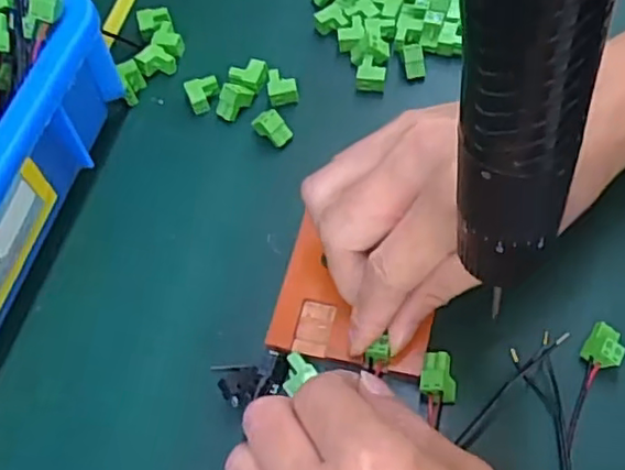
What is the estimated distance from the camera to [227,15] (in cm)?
42.1

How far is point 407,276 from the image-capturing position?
0.27m

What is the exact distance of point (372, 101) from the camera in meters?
0.38

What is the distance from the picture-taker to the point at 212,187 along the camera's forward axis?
1.221 ft

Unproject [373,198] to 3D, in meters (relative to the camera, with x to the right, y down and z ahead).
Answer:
(0.025, -0.015, 0.277)

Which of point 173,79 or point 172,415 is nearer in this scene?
point 172,415

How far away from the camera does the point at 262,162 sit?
37.4cm

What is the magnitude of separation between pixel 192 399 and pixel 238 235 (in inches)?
3.28

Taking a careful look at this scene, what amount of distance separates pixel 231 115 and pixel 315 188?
0.11 meters

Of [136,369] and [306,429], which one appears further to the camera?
[136,369]

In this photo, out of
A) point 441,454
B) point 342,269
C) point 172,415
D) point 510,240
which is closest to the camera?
point 510,240

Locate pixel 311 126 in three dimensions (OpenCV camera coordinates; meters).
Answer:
(0.000, -0.059, 0.379)

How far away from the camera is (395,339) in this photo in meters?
0.30

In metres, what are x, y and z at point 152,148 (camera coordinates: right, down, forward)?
(-0.087, -0.048, 0.387)

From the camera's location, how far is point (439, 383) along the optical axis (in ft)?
0.97

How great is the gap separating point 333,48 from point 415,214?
170 mm

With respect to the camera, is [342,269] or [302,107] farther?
[302,107]

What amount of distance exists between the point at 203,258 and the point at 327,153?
0.09 metres

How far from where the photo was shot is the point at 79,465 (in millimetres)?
321

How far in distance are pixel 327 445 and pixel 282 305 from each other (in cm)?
9.6

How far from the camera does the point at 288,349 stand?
0.32 metres

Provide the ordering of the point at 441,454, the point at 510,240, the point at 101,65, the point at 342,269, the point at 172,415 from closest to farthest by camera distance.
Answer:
the point at 510,240 → the point at 441,454 → the point at 342,269 → the point at 172,415 → the point at 101,65

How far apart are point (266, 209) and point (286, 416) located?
129 mm
